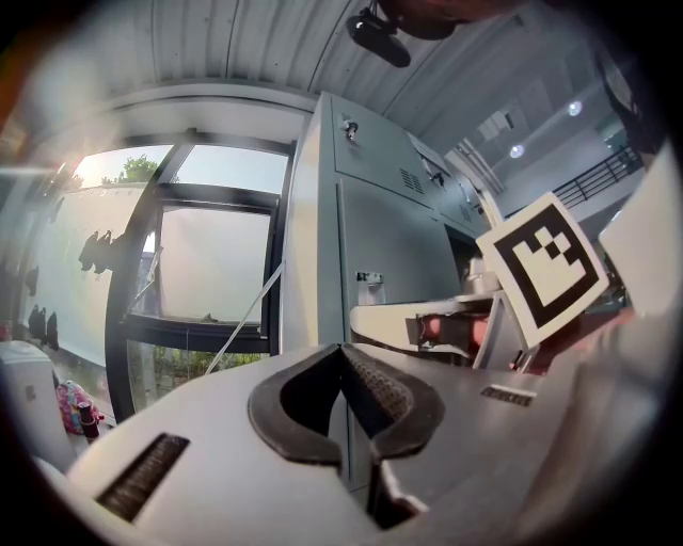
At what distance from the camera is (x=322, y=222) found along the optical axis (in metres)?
0.203

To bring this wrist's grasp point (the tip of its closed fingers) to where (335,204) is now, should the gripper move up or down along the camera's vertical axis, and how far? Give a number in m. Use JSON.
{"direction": "up", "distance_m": 0.147}

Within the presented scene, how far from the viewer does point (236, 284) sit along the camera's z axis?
2.829 ft

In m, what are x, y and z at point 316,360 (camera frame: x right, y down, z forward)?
(-0.013, 0.054, 0.085)

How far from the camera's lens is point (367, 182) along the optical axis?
10.65 inches

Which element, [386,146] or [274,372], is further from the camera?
[386,146]

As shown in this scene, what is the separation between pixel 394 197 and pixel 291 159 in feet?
4.027

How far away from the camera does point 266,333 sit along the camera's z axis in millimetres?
720

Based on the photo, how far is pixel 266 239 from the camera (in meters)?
0.974

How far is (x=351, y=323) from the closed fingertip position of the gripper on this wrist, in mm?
53

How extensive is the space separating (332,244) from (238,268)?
0.907 m

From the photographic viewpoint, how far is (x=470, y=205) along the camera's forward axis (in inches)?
20.84

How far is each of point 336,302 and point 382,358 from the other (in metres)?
0.100

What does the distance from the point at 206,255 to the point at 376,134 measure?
1.051 metres

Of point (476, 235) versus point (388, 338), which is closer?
point (388, 338)

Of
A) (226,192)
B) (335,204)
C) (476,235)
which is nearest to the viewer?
(335,204)

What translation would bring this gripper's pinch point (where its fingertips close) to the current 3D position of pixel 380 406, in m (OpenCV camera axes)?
(0.013, 0.017, -0.044)

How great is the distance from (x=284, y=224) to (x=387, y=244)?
827mm

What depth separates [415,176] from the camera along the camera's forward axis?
37.1 cm

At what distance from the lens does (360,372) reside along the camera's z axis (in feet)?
0.272

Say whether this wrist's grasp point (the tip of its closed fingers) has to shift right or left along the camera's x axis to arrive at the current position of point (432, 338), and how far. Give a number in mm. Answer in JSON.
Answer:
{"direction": "right", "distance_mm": 52}

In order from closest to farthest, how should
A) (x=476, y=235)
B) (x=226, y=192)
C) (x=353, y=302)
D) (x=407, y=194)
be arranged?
1. (x=353, y=302)
2. (x=407, y=194)
3. (x=476, y=235)
4. (x=226, y=192)

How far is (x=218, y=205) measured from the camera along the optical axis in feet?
2.769

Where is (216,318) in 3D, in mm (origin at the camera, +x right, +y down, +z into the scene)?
(-727, 293, 795)

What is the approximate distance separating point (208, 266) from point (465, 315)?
1127 millimetres

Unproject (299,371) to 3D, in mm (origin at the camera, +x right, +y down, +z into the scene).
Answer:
(-20, 53, 73)

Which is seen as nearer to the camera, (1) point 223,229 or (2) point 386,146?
(2) point 386,146
